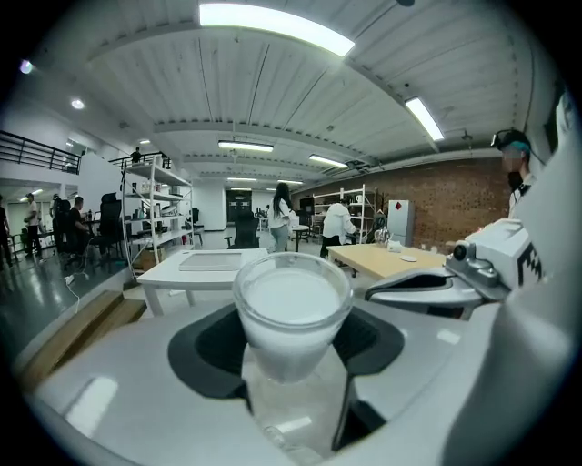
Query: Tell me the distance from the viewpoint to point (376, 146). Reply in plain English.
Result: The distance between the lens and point (376, 146) is 2629mm.
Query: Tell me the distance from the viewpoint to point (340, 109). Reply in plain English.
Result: The distance between the lens and point (340, 109) is 1659mm.
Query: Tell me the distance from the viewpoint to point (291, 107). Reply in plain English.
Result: The distance between the lens and point (291, 107) is 1725mm.
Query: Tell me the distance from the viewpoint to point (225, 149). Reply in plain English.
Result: The distance between the lens and point (225, 149) is 3186mm.
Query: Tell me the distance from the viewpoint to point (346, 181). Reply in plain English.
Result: The distance between the lens and point (346, 181) is 4720mm.
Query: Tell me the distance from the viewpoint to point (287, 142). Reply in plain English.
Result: The distance between the lens and point (287, 142) is 2827mm.
